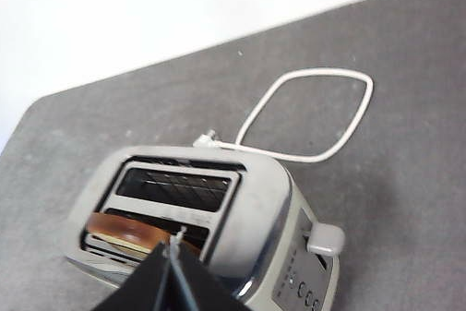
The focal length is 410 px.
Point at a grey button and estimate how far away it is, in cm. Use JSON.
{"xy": [325, 240], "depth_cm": 34.7}
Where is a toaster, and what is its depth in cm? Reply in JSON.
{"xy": [263, 217], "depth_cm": 33.3}
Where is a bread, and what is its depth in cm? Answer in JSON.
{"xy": [124, 230], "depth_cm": 36.9}
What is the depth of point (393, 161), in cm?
49.8
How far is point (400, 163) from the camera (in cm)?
49.2
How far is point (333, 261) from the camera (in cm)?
41.5
